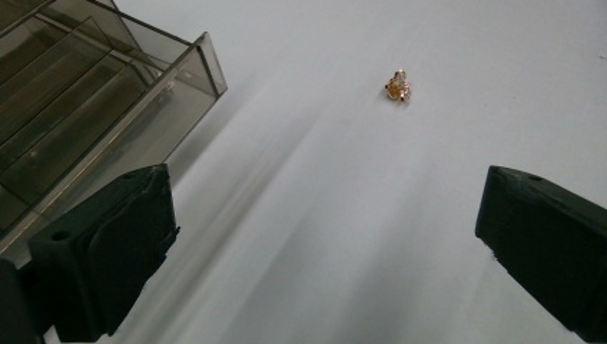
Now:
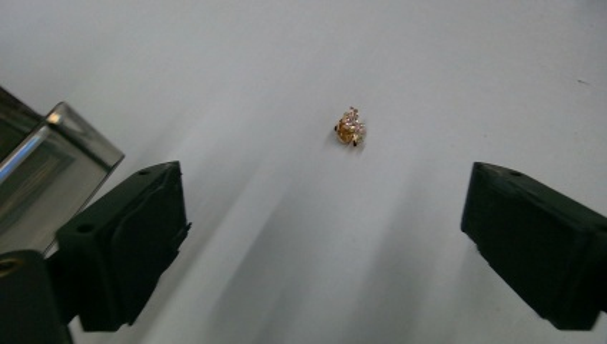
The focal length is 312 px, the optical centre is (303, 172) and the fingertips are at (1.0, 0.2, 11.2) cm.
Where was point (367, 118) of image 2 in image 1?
[413, 78]
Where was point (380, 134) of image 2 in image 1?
[424, 91]
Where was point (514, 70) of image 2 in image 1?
[541, 47]
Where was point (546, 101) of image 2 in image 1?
[569, 72]
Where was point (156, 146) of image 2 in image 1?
[232, 101]
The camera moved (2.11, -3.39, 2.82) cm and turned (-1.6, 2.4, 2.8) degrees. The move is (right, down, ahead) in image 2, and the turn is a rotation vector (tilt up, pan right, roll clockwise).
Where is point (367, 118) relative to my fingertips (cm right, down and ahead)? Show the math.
Same point in image 1: (413, 78)
Lens distortion: small
Corrected for the turn = (413, 78) rotated by (1.6, -2.4, -2.8) degrees = (395, 65)
Shift in y = 65 - 118 = -53 px
Pixels from centre = 65 - 172 = -107 px
Depth = (focal length * move down - pixels from centre * move ahead) / shift = (312 * (-3.39) - (-107) * 2.82) / (-53) = (-1057.68 - (-301.74)) / (-53) = -755.94 / (-53) = 14.3 cm
Right of the camera = (x - centre x) * depth / focal length = (367 - 303) * 14.3 / 312 = 2.9 cm
Down from the camera = (y - centre y) * depth / focal length = (118 - 172) * 14.3 / 312 = -2.5 cm
Offset = (right, down, depth) - fingertips = (2.9, -2.5, 14.3) - (1.0, 0.2, 11.2) = (1.9, -2.7, 3.1) cm
Between the fingers? no
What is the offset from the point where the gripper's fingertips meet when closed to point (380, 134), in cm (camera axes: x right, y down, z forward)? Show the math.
Same point in image 1: (424, 91)
Lens distortion: small
Corrected for the turn = (424, 91) rotated by (1.6, -2.4, -2.8) degrees = (406, 77)
Shift in y = 77 - 134 = -57 px
Pixels from centre = 77 - 172 = -95 px
Depth = (focal length * move down - pixels from centre * move ahead) / shift = (312 * (-3.39) - (-95) * 2.82) / (-57) = (-1057.68 - (-267.9)) / (-57) = -789.78 / (-57) = 13.9 cm
Right of the camera = (x - centre x) * depth / focal length = (380 - 303) * 13.9 / 312 = 3.4 cm
Down from the camera = (y - centre y) * depth / focal length = (134 - 172) * 13.9 / 312 = -1.7 cm
Offset = (right, down, depth) - fingertips = (3.4, -1.7, 13.9) - (1.0, 0.2, 11.2) = (2.4, -1.9, 2.7) cm
Between the fingers? no
